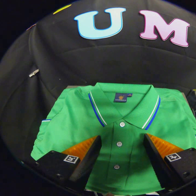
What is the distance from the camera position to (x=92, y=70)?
0.682 meters

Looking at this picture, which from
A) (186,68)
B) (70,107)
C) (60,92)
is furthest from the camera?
(60,92)

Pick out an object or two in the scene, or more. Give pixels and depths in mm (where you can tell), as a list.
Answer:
- grey table [73,86]
- folded green polo shirt [73,125]: 173 mm

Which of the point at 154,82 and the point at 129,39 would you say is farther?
the point at 154,82

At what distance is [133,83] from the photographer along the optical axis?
0.700 meters

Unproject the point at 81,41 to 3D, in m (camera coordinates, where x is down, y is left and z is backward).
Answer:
(-0.440, 0.155, -0.478)

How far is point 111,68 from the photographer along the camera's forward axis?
63.5 centimetres

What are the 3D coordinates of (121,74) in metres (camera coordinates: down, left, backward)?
(-0.218, -0.180, -0.653)

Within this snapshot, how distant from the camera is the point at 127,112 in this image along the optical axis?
16.6 cm

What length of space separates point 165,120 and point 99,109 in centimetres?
13.9

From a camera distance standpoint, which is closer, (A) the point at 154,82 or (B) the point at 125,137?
(B) the point at 125,137

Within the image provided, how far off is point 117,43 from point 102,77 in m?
0.343

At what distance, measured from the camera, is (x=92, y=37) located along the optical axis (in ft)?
1.461

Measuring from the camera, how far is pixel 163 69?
508 mm

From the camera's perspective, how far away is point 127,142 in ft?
0.400

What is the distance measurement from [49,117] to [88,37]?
0.565 metres

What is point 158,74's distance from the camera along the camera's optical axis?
21.83 inches

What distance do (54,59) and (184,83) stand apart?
1218mm
